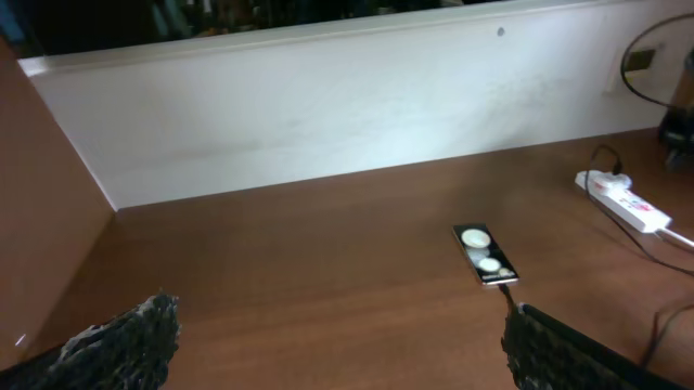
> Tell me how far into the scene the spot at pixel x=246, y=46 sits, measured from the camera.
776 millimeters
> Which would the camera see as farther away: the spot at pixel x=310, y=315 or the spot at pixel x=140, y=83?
the spot at pixel x=140, y=83
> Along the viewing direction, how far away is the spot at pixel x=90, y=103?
786 millimeters
